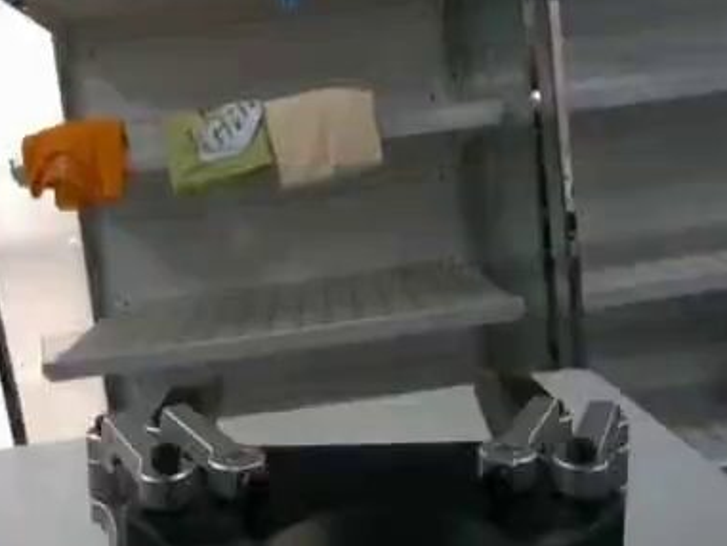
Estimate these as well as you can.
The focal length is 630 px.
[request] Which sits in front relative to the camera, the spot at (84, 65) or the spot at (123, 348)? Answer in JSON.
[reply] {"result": "spot at (123, 348)"}
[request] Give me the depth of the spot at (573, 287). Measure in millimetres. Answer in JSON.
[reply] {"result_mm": 1085}
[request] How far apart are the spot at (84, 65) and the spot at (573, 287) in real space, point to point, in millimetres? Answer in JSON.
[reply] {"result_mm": 1203}
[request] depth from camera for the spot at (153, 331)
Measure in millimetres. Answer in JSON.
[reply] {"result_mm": 1285}
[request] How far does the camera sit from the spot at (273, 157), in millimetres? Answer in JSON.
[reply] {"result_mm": 1116}
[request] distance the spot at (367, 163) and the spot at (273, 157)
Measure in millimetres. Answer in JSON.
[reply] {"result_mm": 167}
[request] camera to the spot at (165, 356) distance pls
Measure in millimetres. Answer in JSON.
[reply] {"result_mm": 1162}
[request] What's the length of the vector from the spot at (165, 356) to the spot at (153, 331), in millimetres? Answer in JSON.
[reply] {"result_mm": 142}
